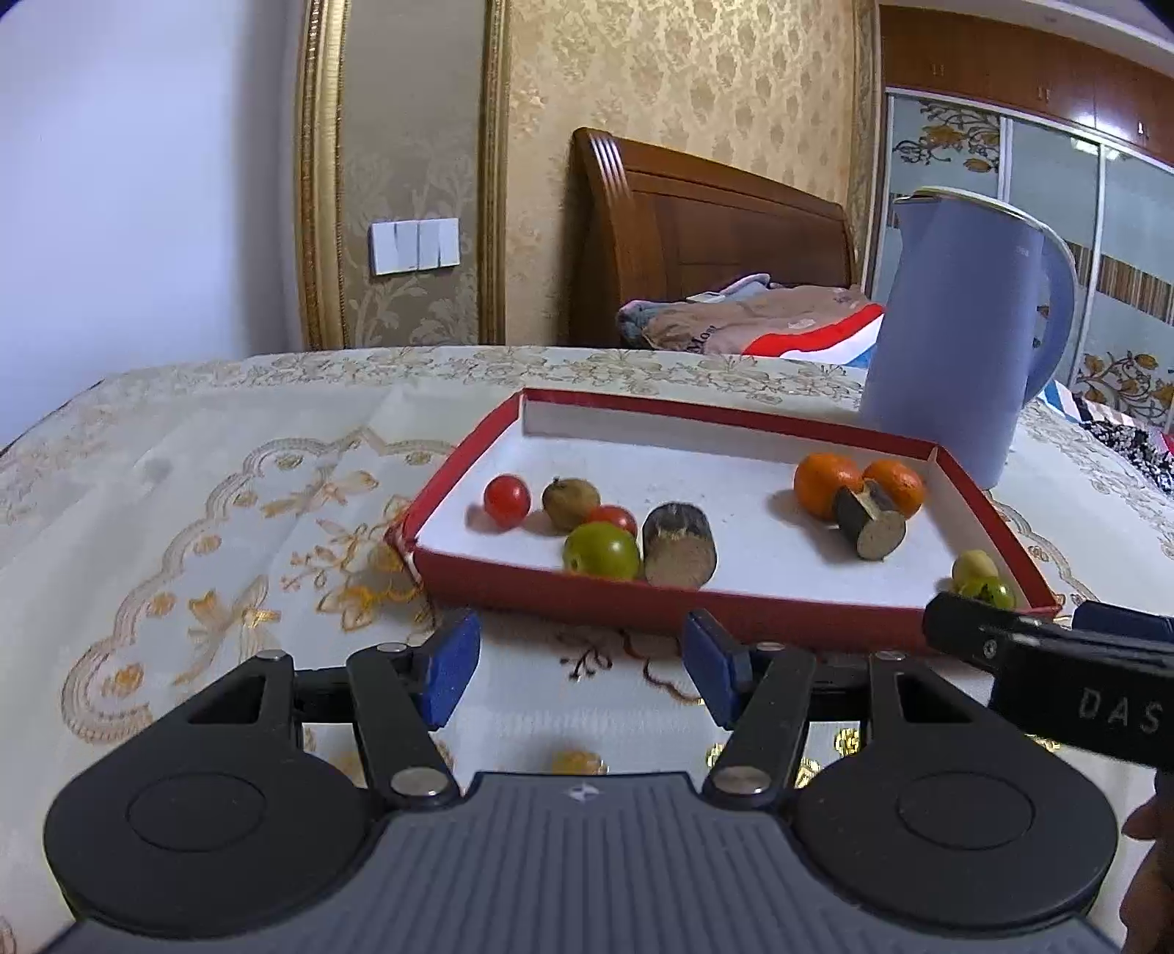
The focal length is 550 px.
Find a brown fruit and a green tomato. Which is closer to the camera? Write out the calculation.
Brown fruit: at (571, 503), depth ≈ 28.4 cm
Green tomato: at (602, 551), depth ≈ 24.0 cm
Compare the depths: 24.0 < 28.4
Closer: green tomato
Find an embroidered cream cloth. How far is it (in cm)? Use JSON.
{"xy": [221, 529], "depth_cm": 27.9}
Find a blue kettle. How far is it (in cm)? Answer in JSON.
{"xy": [954, 368], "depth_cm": 34.9}
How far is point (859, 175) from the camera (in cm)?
230.9
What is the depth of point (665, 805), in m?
0.056
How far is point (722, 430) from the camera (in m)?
0.379
